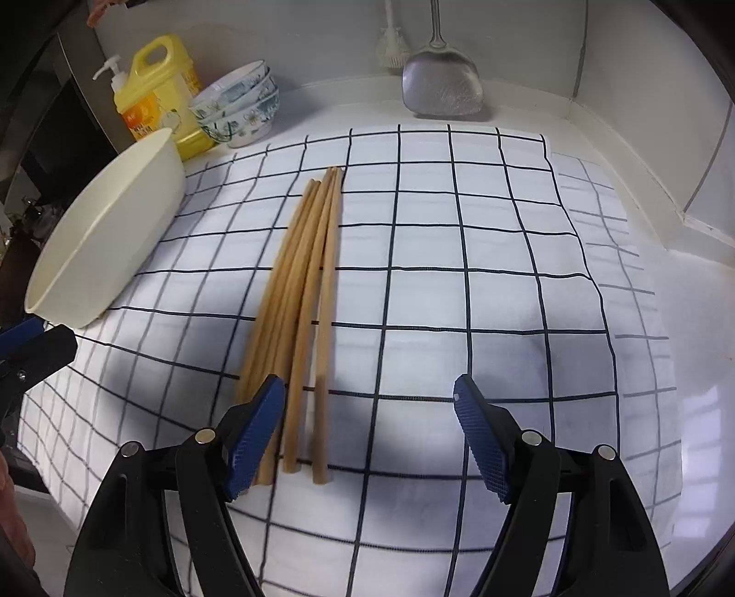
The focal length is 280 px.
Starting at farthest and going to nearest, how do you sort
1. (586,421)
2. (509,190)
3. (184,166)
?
(184,166)
(509,190)
(586,421)

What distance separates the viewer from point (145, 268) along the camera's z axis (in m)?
0.211

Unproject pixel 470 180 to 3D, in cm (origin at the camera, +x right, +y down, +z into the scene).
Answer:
(8.2, -10.9, 20.3)

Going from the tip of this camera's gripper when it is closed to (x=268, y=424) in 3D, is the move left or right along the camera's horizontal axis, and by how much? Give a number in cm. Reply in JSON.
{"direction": "left", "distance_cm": 3.8}

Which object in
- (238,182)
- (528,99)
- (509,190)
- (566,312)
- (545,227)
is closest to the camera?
(566,312)

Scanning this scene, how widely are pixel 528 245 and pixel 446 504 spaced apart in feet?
0.541

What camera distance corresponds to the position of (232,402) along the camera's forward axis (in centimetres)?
14.3

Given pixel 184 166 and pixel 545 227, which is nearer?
pixel 545 227

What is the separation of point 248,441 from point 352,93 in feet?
1.381

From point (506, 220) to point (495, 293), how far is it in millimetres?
67

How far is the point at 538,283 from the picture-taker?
0.500 ft

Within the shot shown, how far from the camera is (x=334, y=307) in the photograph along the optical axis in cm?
16.5

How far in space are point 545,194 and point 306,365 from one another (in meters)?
0.226

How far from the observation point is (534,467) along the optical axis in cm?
5.8

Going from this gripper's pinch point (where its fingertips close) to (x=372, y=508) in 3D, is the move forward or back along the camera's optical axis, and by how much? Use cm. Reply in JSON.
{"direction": "back", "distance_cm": 1.8}

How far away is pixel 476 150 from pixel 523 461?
9.59 inches

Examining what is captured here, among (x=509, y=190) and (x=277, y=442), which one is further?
(x=509, y=190)

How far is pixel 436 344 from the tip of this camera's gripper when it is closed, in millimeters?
44

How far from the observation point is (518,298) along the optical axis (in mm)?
150

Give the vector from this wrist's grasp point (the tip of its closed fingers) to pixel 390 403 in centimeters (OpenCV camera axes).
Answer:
(0.9, 0.8, 0.6)

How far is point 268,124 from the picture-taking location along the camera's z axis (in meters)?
0.293

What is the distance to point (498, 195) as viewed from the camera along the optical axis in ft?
0.638

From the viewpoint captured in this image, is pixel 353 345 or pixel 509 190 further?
pixel 509 190

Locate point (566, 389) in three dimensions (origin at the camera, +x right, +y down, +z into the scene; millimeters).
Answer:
(106, 41, 122)

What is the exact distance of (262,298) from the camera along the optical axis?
172mm

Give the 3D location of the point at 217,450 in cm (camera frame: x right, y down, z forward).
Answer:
(-4.4, 4.0, 6.7)

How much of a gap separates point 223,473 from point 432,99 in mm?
354
